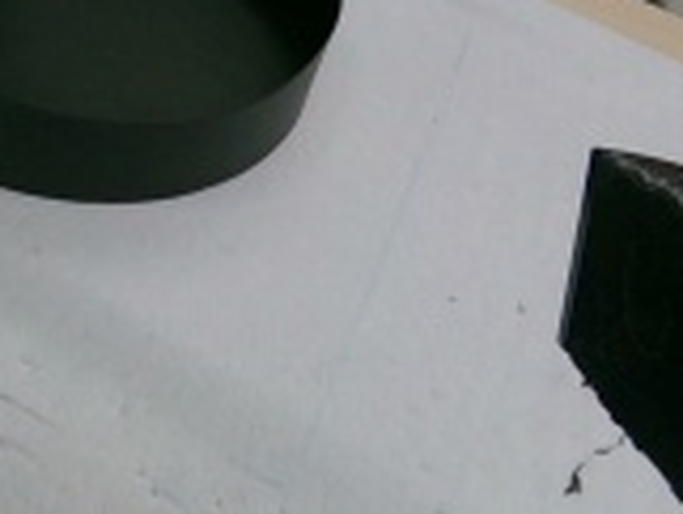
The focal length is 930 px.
From the viewpoint of this photo, the spot at <31, 477> is 0.18m away.
From where the picture was taken, the spot at <430, 150> is about 0.30m away.
Relative to the camera, the spot at <600, 477> sits at a depth of 0.24m.
Seen from the camera, the spot at <540, 346> lies at a depth of 0.26m.
